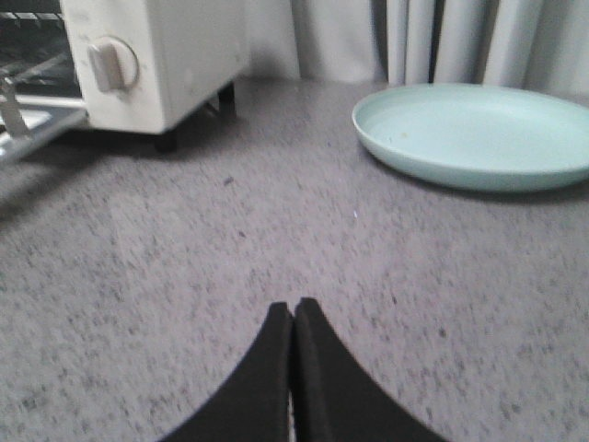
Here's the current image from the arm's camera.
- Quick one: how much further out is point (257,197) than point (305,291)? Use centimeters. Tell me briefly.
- Roughly 8.6cm farther from the camera.
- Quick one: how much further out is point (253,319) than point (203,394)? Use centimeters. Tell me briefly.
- Roughly 3.5cm farther from the camera.
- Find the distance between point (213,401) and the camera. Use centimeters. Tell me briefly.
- It's roughly 7.2cm from the lens.
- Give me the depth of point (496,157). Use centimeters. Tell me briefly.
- 36.4cm, roughly.
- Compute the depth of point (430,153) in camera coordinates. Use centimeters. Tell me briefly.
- Around 37.2cm.
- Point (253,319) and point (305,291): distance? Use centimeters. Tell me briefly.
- Around 3.2cm.
